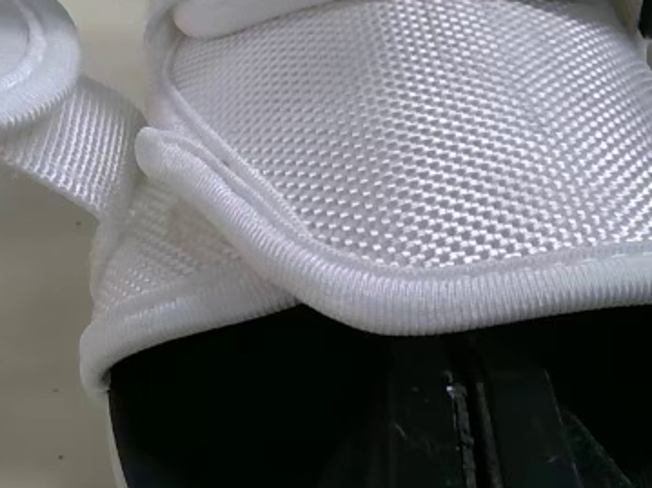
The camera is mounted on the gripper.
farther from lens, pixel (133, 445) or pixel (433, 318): Pixel (133, 445)
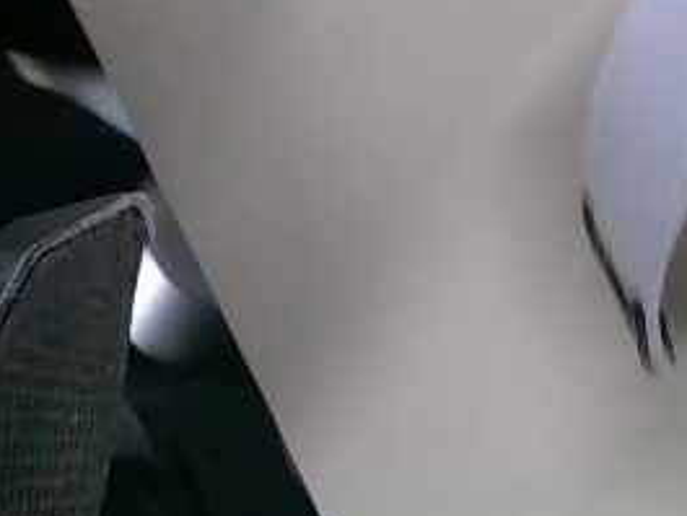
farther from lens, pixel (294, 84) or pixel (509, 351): Pixel (294, 84)
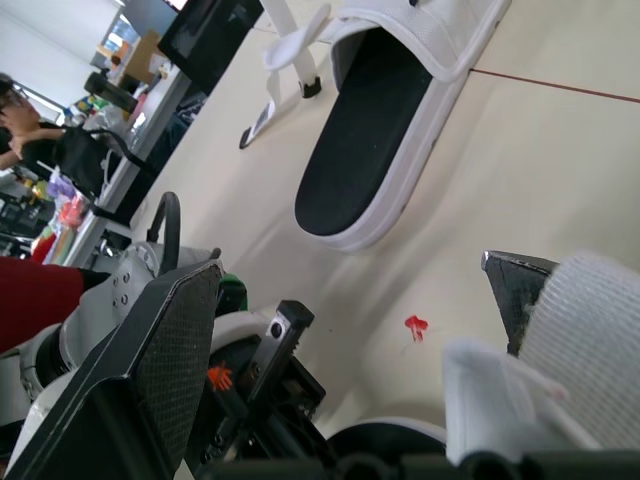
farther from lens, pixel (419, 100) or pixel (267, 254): Pixel (267, 254)
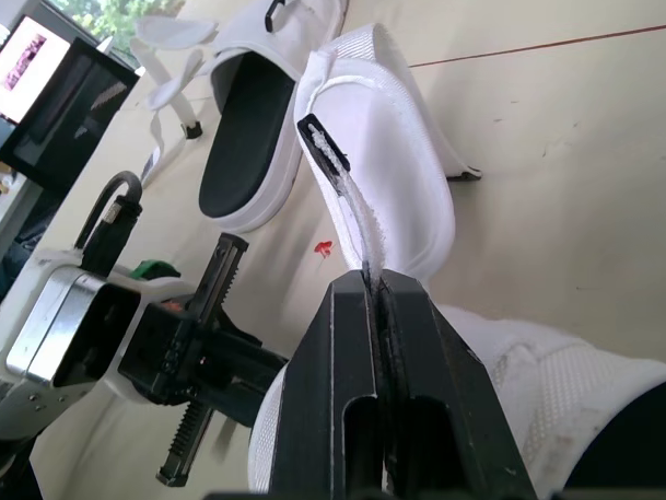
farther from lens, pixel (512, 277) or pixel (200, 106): Pixel (200, 106)
